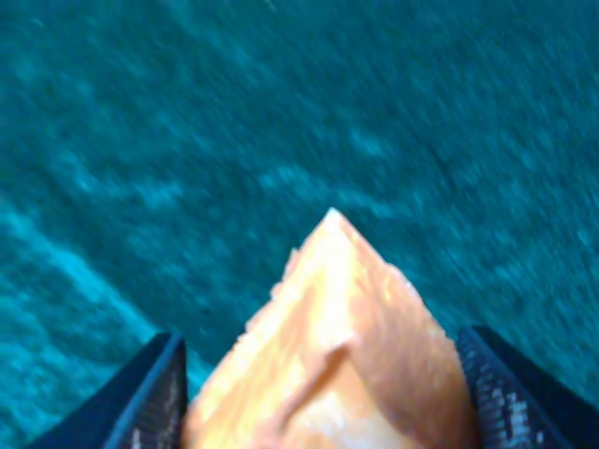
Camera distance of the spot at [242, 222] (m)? 0.23 metres
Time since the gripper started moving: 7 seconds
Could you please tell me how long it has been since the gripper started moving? 7 seconds
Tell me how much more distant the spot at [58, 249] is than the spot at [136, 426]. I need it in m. 0.16 metres
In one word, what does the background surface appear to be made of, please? Fabric
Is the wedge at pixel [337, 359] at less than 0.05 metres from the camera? no
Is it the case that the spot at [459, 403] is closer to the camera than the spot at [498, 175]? yes
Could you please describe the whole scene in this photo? A pale orange, roughly triangular object with a pointed top rises from the bottom edge of the photo, between two dark gripper fingers. Behind it is a teal, soft-looking surface with lighter streaks and flecks.
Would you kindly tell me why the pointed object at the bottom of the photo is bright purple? The pointed object is actually pale orange, not bright purple.
